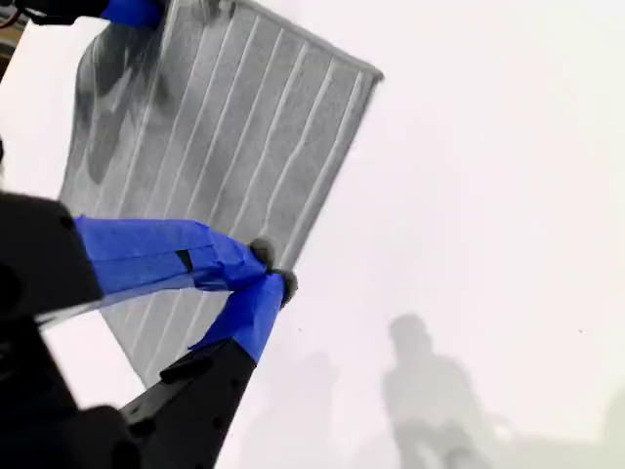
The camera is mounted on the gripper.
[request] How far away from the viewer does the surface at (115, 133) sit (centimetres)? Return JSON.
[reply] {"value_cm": 43.4}
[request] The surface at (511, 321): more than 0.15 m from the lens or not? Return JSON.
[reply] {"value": true}
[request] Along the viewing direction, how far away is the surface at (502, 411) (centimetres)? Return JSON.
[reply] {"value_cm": 19.2}
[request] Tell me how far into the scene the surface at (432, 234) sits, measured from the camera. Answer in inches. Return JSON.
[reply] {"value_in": 8.6}
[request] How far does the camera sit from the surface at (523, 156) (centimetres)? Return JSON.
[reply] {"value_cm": 19.4}
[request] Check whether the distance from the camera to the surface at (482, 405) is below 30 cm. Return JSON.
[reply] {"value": true}
